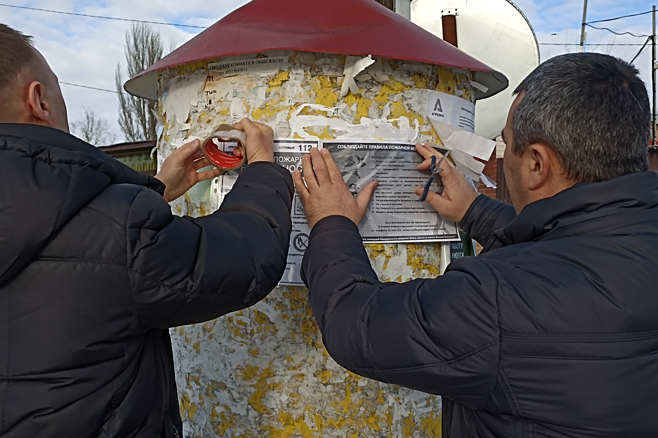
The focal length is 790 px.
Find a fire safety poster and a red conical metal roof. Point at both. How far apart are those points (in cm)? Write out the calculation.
Fire safety poster: pixel (298, 215), depth ≈ 161.5 cm
Red conical metal roof: pixel (319, 32), depth ≈ 160.7 cm
Difference across the image ≈ 37.5 cm
Depth difference = 161.5 - 160.7 = 0.8 cm
Distance = √(difference across the image² + depth difference²) = √(37.5² + 0.8²) = 37.5 cm
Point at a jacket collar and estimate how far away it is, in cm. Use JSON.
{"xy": [588, 208], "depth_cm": 124.5}
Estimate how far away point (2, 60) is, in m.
1.333
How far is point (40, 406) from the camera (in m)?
1.230
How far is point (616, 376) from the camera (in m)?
1.172
